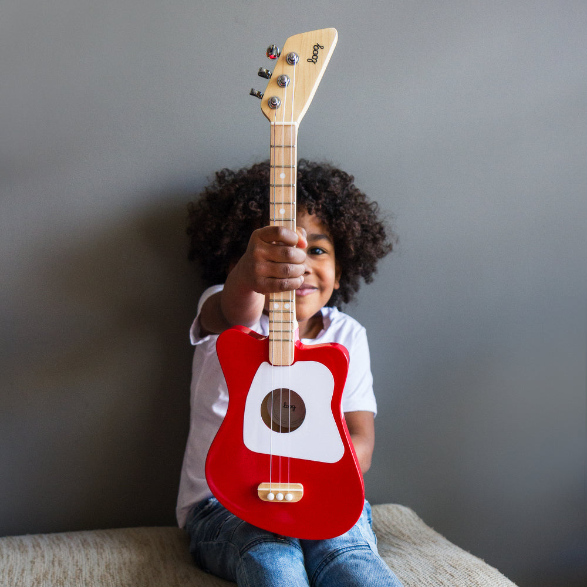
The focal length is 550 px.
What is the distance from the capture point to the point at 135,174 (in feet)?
3.63

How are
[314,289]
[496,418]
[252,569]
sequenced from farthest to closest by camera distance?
1. [496,418]
2. [314,289]
3. [252,569]

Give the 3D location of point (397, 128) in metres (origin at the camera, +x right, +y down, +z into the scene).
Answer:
(0.22, -0.35, 1.16)

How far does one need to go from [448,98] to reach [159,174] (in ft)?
2.07

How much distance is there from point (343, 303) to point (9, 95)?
30.8 inches

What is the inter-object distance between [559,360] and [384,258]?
1.52 ft

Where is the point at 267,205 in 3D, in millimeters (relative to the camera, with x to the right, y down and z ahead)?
(-49, -171, 1060)

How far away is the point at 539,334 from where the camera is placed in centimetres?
122

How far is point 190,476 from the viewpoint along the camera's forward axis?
3.34 feet

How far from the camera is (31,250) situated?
3.54ft

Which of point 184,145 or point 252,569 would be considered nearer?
point 252,569

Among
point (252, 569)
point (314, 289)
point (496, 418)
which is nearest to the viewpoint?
point (252, 569)

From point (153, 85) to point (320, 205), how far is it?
16.4 inches

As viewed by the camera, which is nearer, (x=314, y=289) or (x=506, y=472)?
(x=314, y=289)

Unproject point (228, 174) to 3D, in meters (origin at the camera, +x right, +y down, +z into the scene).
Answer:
(-0.13, -0.24, 1.11)

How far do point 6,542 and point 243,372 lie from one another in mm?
629

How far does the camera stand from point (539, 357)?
123 cm

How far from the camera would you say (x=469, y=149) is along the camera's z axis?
3.88 feet

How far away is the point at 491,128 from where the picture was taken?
3.87 ft

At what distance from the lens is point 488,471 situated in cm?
124

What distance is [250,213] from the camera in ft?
3.48

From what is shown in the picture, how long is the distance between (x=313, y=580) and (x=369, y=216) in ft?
2.21

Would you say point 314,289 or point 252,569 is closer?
point 252,569
